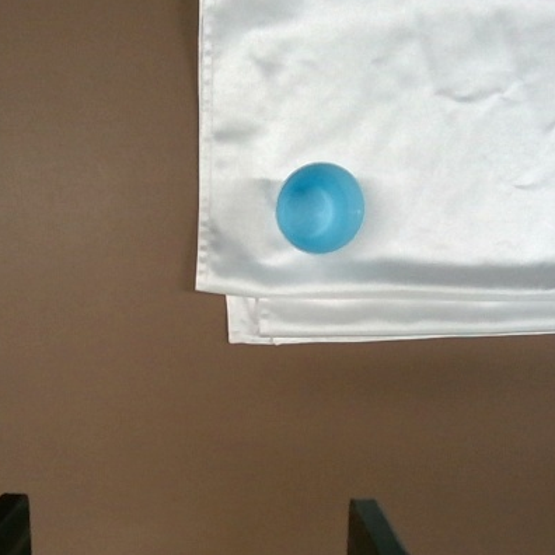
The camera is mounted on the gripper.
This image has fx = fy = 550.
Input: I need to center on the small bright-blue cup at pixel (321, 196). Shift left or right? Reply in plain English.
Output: With respect to the fingers, the small bright-blue cup at pixel (321, 196) is located on the right.
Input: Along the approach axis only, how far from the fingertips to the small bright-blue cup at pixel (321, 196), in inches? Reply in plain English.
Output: The forward offset of the small bright-blue cup at pixel (321, 196) from the gripper's fingertips along the tool axis is 14.0 inches.
